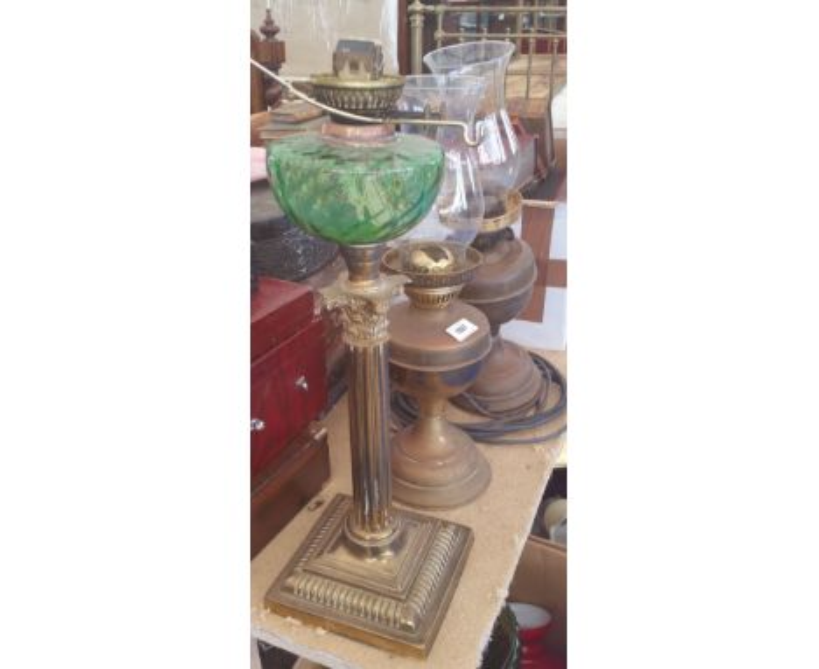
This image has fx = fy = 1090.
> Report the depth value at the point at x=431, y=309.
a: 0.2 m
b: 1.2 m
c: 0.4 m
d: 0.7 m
b
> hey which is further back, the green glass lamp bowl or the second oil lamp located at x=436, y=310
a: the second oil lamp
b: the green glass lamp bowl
a
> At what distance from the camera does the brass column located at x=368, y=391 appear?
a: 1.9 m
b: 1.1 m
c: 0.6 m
b
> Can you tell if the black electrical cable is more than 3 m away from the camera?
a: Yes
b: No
b
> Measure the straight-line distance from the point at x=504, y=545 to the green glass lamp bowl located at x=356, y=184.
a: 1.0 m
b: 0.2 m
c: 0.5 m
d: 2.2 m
c
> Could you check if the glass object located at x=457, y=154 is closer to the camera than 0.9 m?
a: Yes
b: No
b
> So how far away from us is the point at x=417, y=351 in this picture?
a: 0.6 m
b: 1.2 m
b
